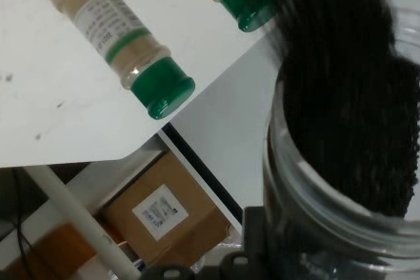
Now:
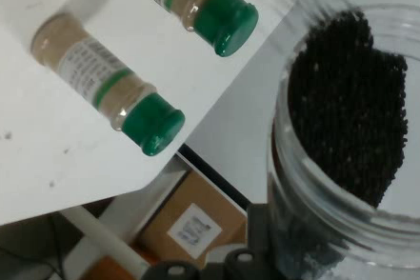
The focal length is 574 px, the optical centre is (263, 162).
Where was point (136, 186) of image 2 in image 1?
[118, 155]
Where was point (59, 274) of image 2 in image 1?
[17, 232]
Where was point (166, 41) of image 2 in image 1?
[177, 12]
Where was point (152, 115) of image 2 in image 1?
[164, 79]
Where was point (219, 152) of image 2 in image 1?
[201, 137]
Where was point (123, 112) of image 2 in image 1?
[135, 71]
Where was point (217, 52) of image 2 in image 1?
[240, 27]
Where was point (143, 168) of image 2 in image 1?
[127, 137]
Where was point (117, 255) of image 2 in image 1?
[80, 224]
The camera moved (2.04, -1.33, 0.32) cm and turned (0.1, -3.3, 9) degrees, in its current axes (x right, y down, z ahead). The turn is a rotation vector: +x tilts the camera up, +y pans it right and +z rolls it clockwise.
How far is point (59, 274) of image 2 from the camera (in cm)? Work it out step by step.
Same point in image 1: (17, 232)
Lens distortion: small
Without the rotation = (17, 232) rotated by (-0.1, 3.3, -9) degrees = (69, 266)
Disparity in x = 69 - 59 = 10 px
Pixels from centre = 69 - 263 = -194 px
Depth = (focal length × move right - pixels from centre × move ahead) / disparity = (574 × 2.04 - (-194) × 0.32) / 10 = (1170.96 - (-62.08)) / 10 = 1233.04 / 10 = 123.3 cm
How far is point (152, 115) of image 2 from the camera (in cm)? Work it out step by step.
Same point in image 1: (164, 79)
Lens distortion: small
Without the rotation = (164, 79) rotated by (-0.1, 3.3, -9) degrees = (186, 95)
Disparity in x = 186 - 152 = 34 px
Pixels from centre = 186 - 263 = -77 px
Depth = (focal length × move right - pixels from centre × move ahead) / disparity = (574 × 2.04 - (-77) × 0.32) / 34 = (1170.96 - (-24.64)) / 34 = 1195.6 / 34 = 35.2 cm
